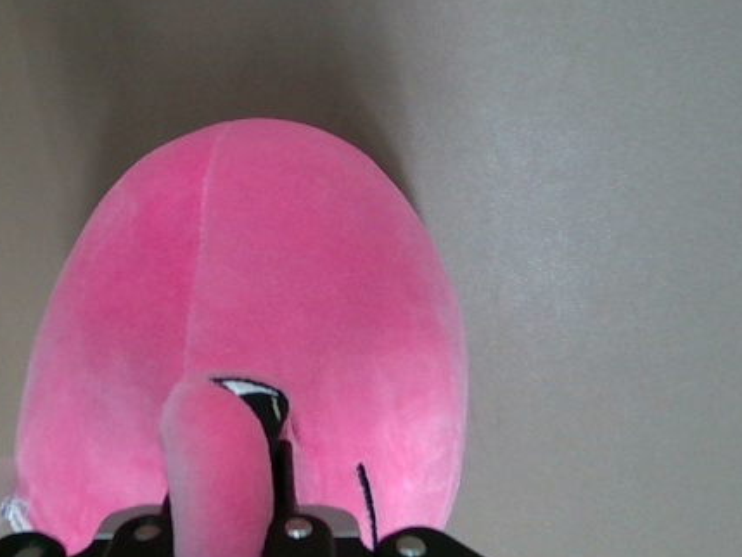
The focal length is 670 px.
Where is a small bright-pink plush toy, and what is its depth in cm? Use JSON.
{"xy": [256, 255], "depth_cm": 18.1}
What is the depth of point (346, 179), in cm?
20.9
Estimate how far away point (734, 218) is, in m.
0.259
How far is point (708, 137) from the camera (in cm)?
25.4
